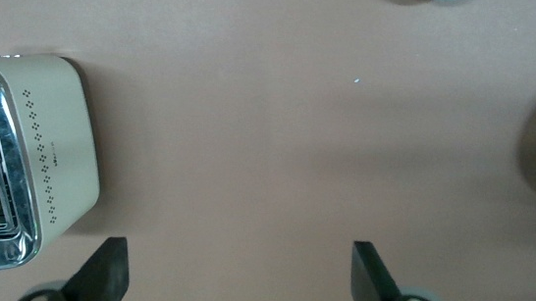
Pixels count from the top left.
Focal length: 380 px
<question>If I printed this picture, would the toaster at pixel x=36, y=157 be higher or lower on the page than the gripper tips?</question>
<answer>In the picture, the toaster at pixel x=36, y=157 appears higher than the gripper tips.</answer>
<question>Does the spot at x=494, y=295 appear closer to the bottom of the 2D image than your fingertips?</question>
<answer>Yes.</answer>
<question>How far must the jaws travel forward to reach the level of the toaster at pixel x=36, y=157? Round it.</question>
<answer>About 28 cm along the axis.</answer>
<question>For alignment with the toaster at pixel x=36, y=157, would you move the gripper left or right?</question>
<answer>Should be left.</answer>
